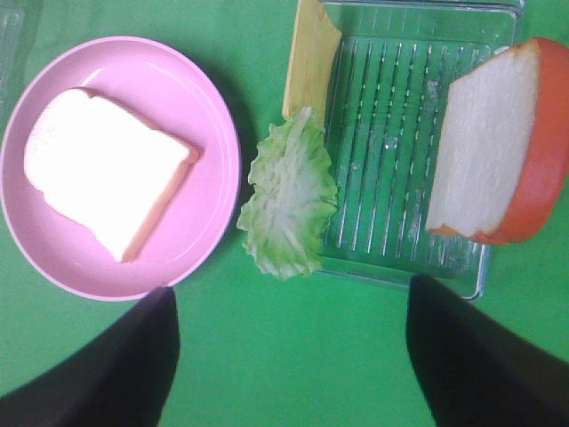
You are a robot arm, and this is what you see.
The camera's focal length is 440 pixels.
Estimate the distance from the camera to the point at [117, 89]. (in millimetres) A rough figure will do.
382 millimeters

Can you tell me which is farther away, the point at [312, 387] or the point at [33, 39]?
the point at [33, 39]

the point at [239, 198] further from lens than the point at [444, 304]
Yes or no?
yes

